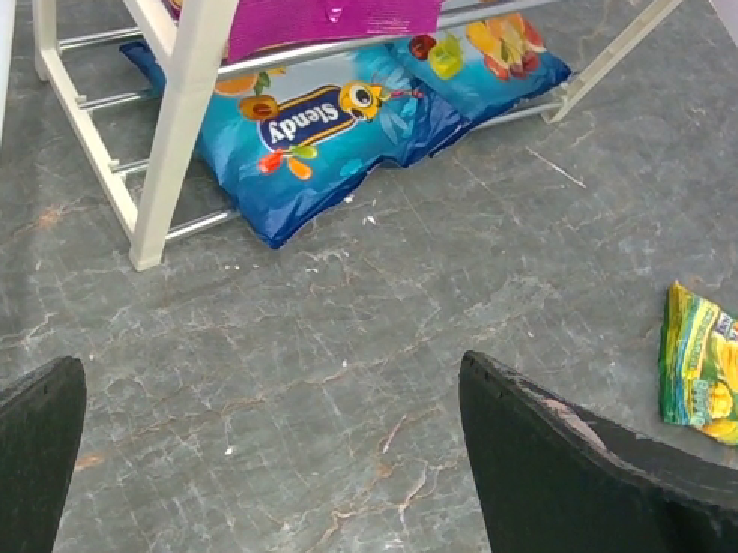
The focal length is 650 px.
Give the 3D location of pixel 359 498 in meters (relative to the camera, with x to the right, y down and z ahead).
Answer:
(-0.007, 0.147, 0.429)

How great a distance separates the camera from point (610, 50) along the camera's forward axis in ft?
1.995

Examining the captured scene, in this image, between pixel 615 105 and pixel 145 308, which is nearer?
pixel 145 308

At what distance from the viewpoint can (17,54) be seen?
462mm

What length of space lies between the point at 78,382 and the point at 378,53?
0.434m

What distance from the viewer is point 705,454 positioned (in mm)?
571

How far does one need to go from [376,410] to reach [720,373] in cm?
30.9

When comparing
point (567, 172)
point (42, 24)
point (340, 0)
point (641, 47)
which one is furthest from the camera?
point (641, 47)

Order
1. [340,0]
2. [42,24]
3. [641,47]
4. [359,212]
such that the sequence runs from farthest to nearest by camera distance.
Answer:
[641,47], [359,212], [42,24], [340,0]

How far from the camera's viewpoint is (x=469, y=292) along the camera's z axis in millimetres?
542

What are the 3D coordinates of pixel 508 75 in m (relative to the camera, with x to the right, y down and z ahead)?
(0.119, -0.175, 0.594)

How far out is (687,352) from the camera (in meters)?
0.583

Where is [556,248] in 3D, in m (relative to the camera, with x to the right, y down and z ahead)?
(0.163, -0.024, 0.604)

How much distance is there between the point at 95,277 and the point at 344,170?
18.8 cm

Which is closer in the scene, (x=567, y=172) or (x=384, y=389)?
(x=384, y=389)

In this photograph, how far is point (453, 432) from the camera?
480mm

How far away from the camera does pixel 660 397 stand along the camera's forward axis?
577mm

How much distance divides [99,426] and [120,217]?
0.137 meters

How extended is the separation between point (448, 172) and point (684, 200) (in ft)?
0.903

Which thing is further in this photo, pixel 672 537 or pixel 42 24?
pixel 42 24

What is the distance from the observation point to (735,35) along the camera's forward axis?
920mm

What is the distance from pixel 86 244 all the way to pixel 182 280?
0.230ft

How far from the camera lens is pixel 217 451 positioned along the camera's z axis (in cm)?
40.2
